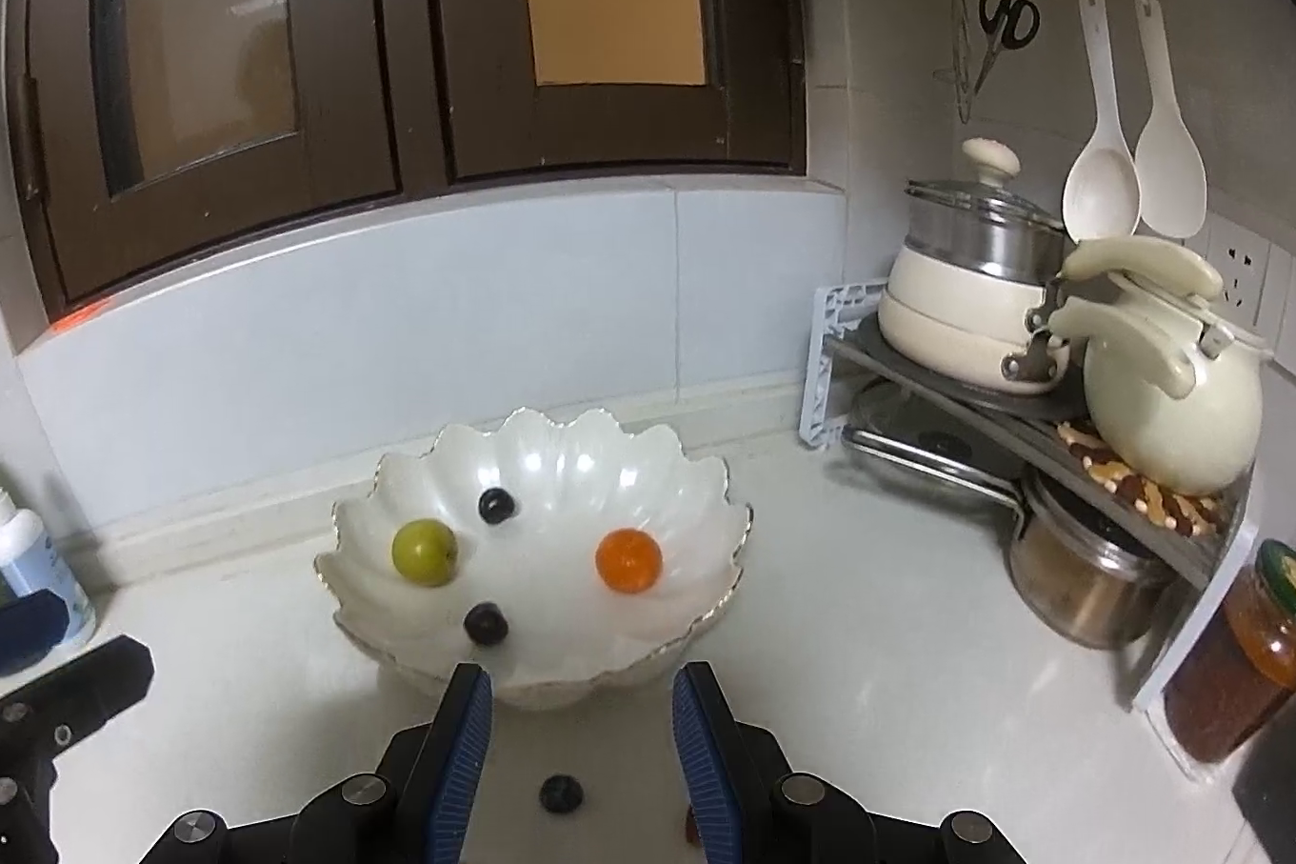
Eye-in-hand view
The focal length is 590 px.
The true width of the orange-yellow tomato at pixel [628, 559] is 1.7 inches.
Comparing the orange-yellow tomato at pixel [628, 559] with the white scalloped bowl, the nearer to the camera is the orange-yellow tomato.
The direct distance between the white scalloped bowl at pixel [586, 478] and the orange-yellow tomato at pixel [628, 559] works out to 4.5 inches.
